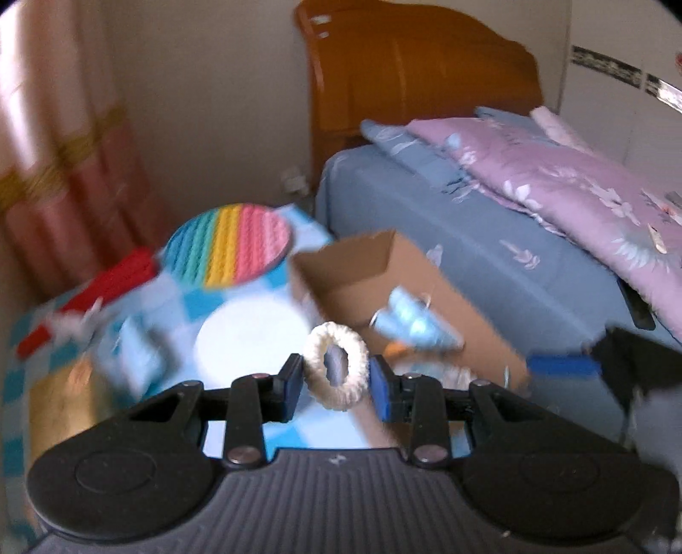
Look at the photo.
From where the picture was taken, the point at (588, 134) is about 185.6 cm away.
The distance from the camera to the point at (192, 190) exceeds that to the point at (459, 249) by 34.6 cm.
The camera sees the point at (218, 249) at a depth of 43.9 cm.
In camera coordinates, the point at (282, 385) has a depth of 10.5 cm.
